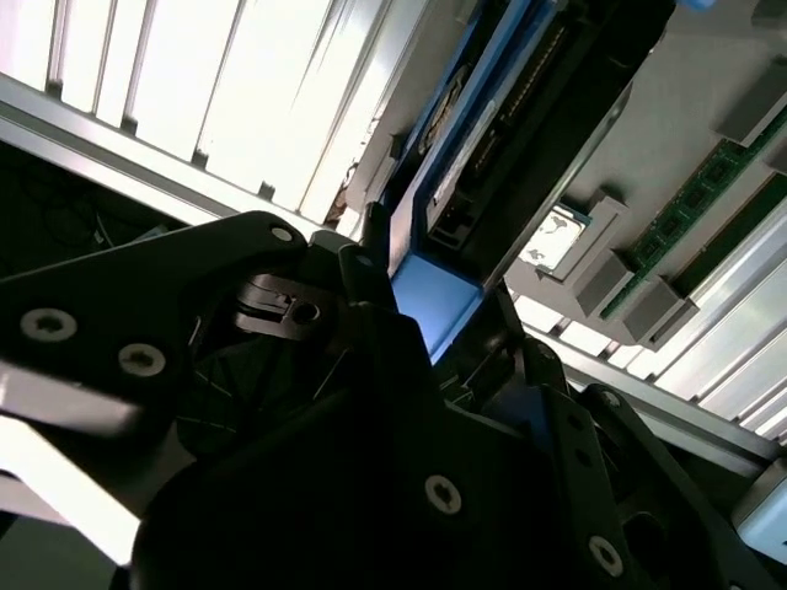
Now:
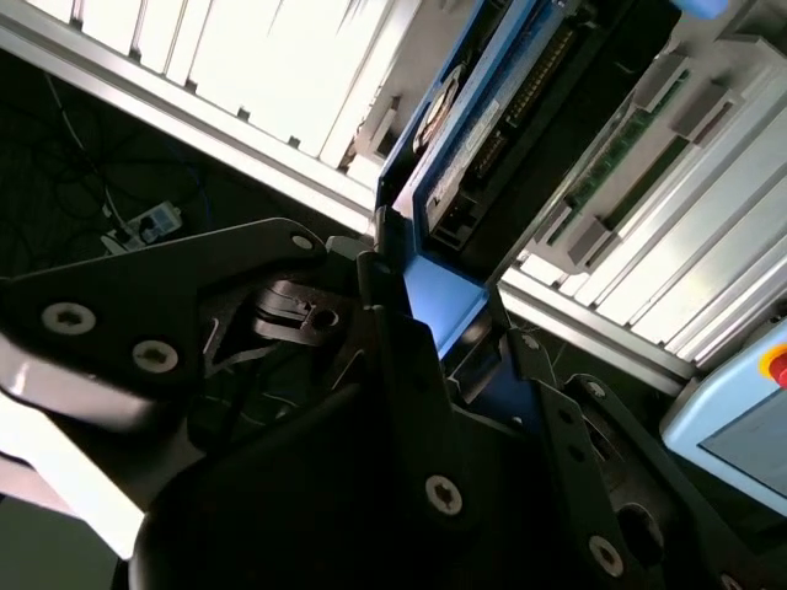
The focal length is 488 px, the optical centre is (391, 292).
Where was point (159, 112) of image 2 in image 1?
[93, 161]
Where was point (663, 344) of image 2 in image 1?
[738, 420]
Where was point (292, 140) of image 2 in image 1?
[263, 189]
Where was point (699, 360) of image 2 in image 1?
[783, 438]
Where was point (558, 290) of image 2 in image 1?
[607, 361]
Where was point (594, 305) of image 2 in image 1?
[652, 377]
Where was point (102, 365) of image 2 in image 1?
on the gripper
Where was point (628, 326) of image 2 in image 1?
[695, 400]
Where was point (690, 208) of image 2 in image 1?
[784, 261]
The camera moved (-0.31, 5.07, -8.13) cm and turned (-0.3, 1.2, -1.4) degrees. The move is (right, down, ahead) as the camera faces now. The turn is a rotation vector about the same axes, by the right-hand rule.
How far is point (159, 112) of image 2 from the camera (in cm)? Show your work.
In image 1: (93, 161)
Lens distortion: small
Corrected for the turn = (93, 161) rotated by (0.3, -1.2, 1.4) degrees = (82, 149)
Shift in x = 82 − 159 = -77 px
Pixels from centre = 82 − 391 = -309 px
Depth = (focal length × move right − pixels from centre × move ahead) ÷ shift = (488 × (-0.31) − (-309) × (-8.13)) ÷ (-77) = (-151.28 − 2512.17) ÷ (-77) = -2663.45 ÷ (-77) = 34.6 cm
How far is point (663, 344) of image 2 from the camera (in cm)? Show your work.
In image 1: (738, 420)
Lens distortion: small
Corrected for the turn = (738, 420) rotated by (0.3, -1.2, 1.4) degrees = (719, 424)
Shift in y = 424 − 344 = 80 px
Pixels from centre = 424 − 292 = 132 px
Depth = (focal length × move down − pixels from centre × move ahead) ÷ shift = (488 × 5.07 − 132 × (-8.13)) ÷ 80 = (2474.16 − (-1073.16)) ÷ 80 = 3547.32 ÷ 80 = 44.3 cm
